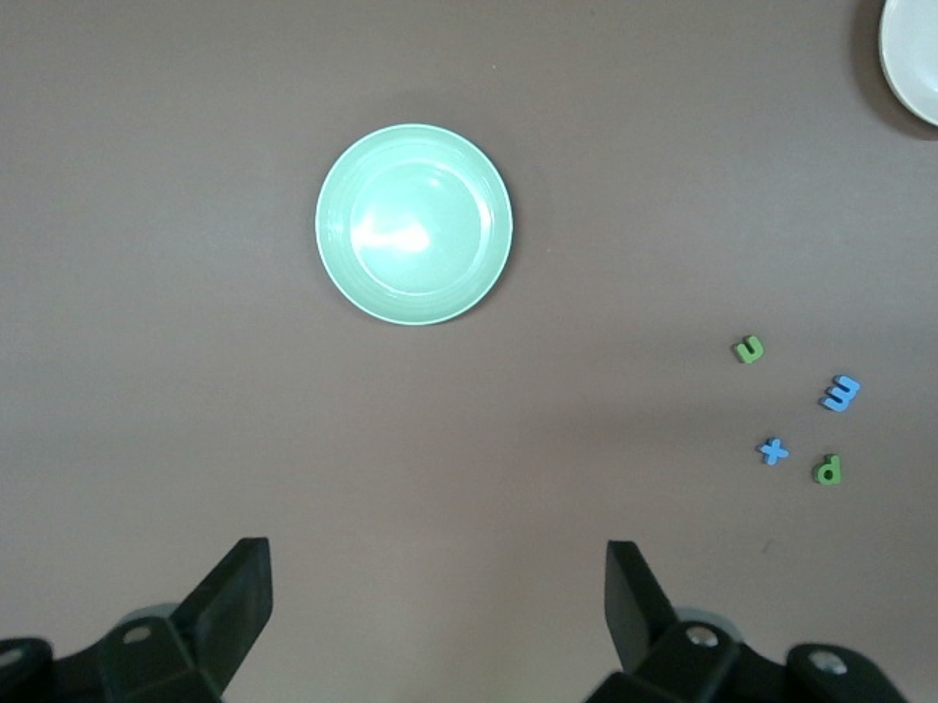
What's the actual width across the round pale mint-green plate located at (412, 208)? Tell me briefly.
Best guess: 19.9 centimetres.

